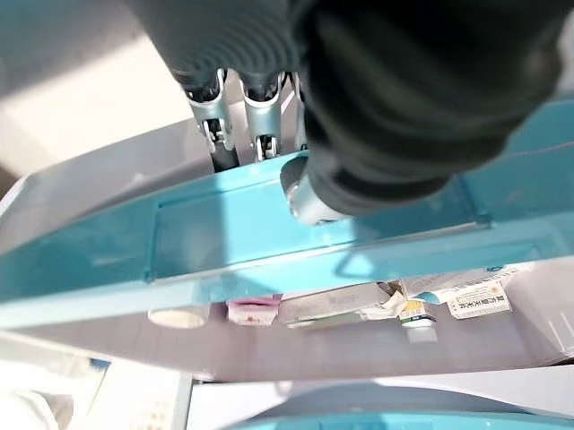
Query: How do the spot at pixel (321, 398) and the spot at pixel (490, 409) compare, which is closer to the camera?
Result: the spot at pixel (490, 409)
Query: how far away is the spot at pixel (372, 395) from the spot at pixel (321, 398)
In cm, please.
Result: approximately 5.2 centimeters
Query: What distance separates the spot at pixel (413, 391) from the camera? In cm, please.
Result: approximately 26.2 centimeters
